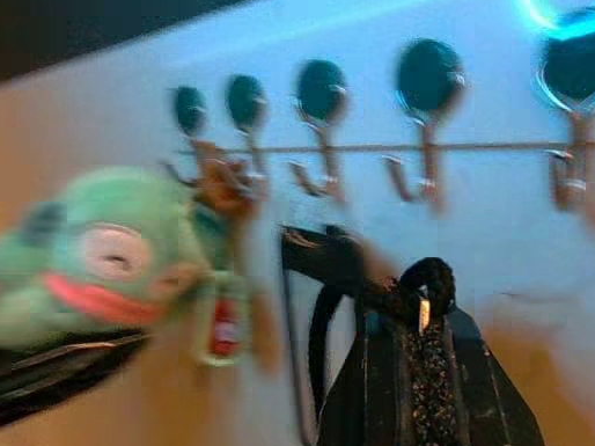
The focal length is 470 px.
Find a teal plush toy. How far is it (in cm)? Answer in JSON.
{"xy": [104, 257], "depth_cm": 17.2}
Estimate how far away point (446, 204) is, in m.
0.14
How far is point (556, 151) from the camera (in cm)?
11.5
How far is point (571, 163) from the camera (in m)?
0.11
